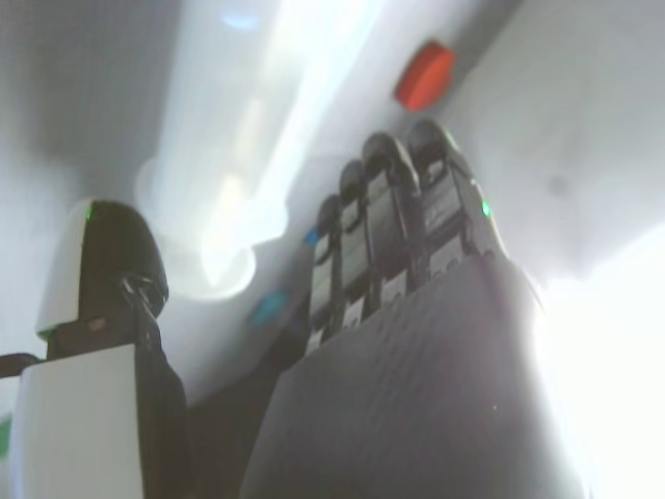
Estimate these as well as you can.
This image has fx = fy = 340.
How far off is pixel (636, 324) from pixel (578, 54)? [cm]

25.7

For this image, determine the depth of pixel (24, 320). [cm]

22.2

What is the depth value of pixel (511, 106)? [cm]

34.2

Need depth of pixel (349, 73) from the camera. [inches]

9.4

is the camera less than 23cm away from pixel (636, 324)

No

